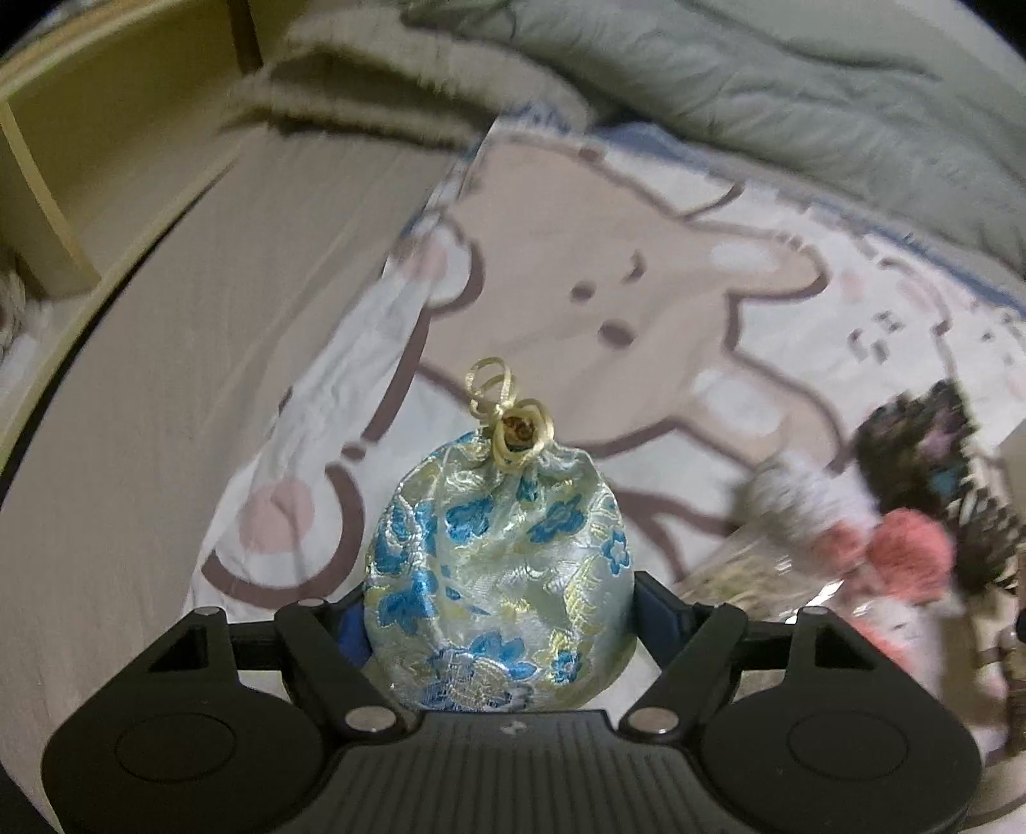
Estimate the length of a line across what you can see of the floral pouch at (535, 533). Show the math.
True span ≈ 6.7 cm
Opposite edges: (373, 537), (624, 532)
Span in the image = sqrt((624 - 373)^2 + (537 - 532)^2) = 251 px
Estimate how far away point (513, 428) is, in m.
0.13
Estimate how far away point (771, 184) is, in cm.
47.8
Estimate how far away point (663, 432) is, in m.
0.28
